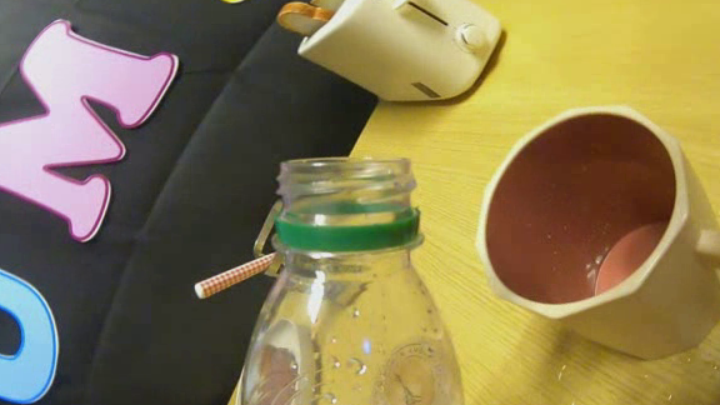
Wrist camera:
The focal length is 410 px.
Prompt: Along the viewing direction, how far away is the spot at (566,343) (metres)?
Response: ~0.187 metres.

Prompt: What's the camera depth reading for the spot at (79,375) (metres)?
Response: ~0.536 metres.

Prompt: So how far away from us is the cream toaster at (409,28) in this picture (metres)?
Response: ~0.360 metres.

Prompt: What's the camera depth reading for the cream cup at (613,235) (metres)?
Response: ~0.180 metres.

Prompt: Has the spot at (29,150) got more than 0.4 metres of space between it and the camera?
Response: Yes.

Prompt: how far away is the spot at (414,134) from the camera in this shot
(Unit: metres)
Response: ~0.489 metres.

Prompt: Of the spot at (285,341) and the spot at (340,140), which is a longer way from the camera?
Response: The spot at (340,140).

